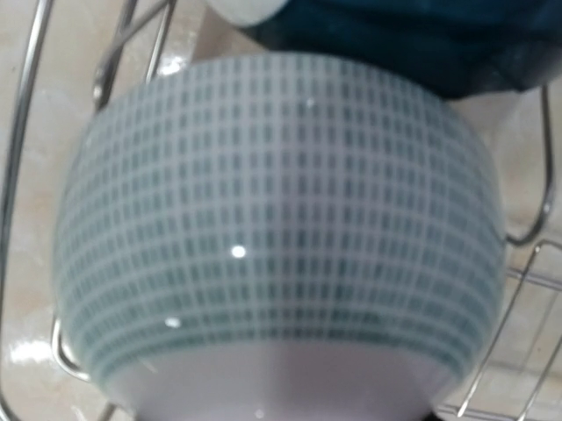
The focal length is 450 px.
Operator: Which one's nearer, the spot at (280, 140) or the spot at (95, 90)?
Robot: the spot at (280, 140)
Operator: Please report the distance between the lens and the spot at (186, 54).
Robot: approximately 16.8 centimeters
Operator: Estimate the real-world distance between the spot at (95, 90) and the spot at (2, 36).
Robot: approximately 5.2 centimeters
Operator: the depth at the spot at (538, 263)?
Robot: approximately 18.0 centimeters
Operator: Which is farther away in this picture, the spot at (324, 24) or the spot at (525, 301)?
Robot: the spot at (525, 301)
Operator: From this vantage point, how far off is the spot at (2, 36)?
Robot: approximately 16.7 centimeters
